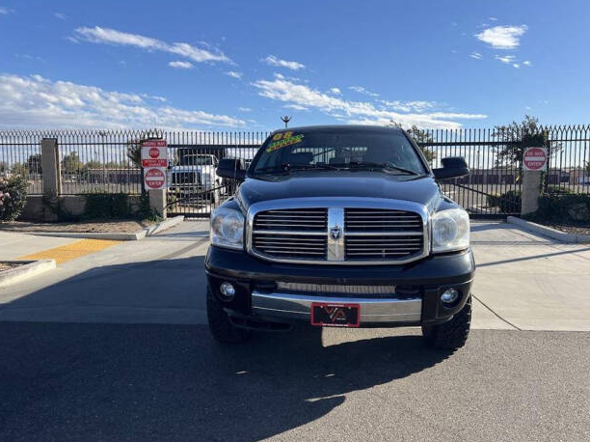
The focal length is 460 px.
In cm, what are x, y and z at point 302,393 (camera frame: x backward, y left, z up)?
(-312, -5, -117)

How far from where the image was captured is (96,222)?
12.4m

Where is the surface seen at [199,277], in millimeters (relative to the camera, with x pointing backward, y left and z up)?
(-6519, 1363, -801)

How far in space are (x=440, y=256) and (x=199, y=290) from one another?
3540 millimetres

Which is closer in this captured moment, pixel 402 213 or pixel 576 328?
pixel 402 213

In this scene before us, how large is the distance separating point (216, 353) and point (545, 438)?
7.80 feet

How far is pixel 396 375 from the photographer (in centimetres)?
337

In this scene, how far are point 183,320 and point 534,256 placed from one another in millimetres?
6430

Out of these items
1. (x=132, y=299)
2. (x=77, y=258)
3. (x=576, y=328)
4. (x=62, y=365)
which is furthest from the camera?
(x=77, y=258)

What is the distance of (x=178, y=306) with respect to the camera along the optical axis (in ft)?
16.8

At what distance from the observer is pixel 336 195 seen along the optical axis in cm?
318

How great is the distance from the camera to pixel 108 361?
3642 mm

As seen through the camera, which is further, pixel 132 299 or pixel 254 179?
pixel 132 299

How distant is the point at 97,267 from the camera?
728 cm

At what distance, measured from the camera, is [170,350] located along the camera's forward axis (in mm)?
3835

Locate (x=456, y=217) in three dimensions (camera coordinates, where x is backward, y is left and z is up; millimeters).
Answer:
(-3224, -1137, 24)

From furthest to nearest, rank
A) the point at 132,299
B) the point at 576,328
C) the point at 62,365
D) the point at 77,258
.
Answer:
the point at 77,258
the point at 132,299
the point at 576,328
the point at 62,365

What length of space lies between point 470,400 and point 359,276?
1.10 metres

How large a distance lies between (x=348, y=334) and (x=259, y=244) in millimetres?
1504

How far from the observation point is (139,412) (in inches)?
113

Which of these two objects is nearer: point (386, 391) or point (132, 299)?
point (386, 391)

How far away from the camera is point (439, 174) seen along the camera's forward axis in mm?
4437

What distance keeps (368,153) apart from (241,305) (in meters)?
2.04
